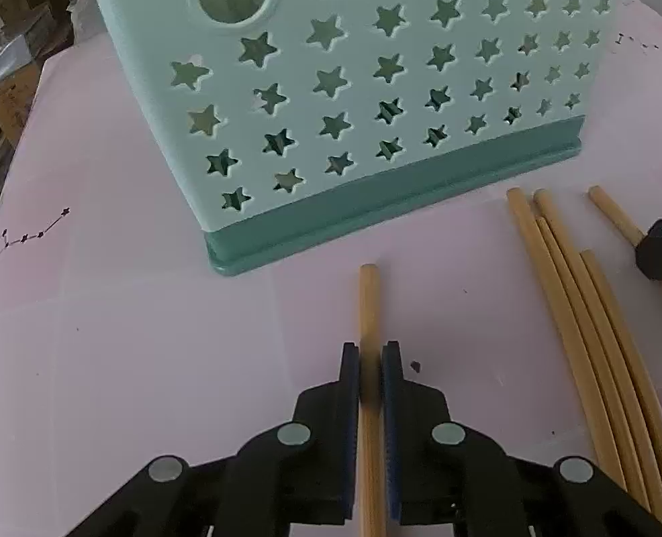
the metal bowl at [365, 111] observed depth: no metal bowl in view
the mint-green utensil holder at [369, 63] depth value: 4.2 inches
